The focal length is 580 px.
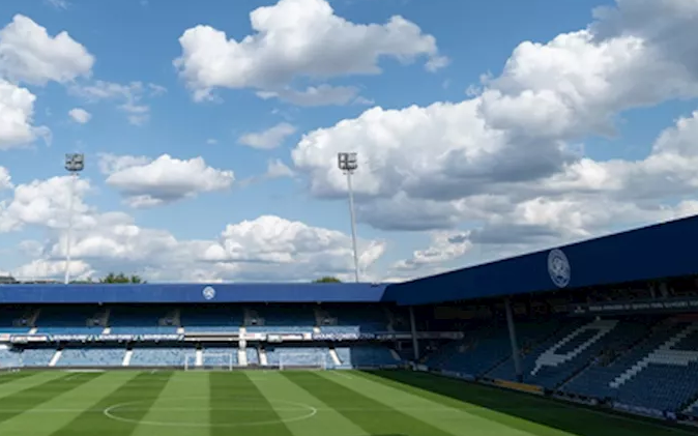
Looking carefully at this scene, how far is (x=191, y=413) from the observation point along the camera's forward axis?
2942cm

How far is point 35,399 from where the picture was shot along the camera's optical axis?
34438 millimetres

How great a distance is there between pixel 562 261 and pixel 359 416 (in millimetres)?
14156

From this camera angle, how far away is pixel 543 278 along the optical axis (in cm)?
3605

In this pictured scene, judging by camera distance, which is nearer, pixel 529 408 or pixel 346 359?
pixel 529 408

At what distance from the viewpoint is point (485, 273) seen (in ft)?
139

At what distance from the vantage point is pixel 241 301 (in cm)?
6047

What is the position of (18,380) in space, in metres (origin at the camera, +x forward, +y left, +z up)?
(44.94, 25.69, -12.44)

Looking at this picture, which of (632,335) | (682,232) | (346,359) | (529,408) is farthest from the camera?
(346,359)

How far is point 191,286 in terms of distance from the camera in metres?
59.2

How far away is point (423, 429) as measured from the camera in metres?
26.2

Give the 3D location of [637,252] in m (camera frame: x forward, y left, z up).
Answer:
(28.43, -13.13, -1.42)

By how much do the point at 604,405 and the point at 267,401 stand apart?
18.1m

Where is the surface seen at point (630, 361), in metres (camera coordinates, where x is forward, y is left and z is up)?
(35.58, -15.68, -7.91)

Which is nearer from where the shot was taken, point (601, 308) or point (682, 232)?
point (682, 232)

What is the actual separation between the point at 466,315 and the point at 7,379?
137 ft

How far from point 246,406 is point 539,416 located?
48.0ft

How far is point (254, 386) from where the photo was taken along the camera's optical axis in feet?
136

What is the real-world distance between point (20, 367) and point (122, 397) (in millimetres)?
27386

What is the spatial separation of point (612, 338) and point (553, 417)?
12.6 metres

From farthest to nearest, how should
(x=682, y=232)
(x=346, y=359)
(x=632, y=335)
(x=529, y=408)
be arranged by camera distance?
(x=346, y=359) > (x=632, y=335) > (x=529, y=408) > (x=682, y=232)

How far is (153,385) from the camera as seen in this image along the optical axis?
41852 mm

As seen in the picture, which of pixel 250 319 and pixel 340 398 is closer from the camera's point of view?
pixel 340 398
